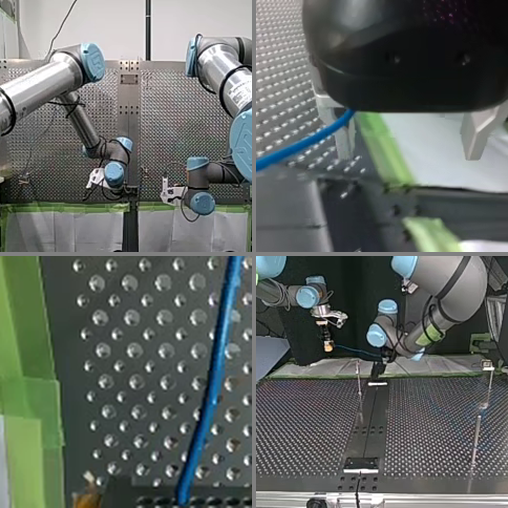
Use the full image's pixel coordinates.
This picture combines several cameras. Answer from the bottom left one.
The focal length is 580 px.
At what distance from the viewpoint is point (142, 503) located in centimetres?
12.1

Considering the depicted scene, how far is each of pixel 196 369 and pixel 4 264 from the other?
0.13 m

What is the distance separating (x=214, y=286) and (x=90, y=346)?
8.5 cm

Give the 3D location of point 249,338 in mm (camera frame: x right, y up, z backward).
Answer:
(72, 26, -340)

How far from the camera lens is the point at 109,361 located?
366 mm

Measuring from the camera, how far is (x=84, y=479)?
1.301 ft

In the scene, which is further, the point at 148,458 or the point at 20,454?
the point at 20,454

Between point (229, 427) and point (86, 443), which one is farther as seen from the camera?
point (86, 443)

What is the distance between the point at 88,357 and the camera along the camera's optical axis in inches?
14.55

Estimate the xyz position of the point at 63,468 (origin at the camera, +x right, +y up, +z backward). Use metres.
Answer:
(-0.043, -0.058, -0.398)

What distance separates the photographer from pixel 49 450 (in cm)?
39.7

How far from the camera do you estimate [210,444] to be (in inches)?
14.33

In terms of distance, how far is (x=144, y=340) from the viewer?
356 mm

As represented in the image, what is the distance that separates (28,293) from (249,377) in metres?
0.14

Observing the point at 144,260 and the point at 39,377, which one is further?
the point at 39,377

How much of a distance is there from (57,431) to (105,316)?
8.5cm

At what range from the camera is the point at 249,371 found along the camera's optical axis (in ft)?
1.14
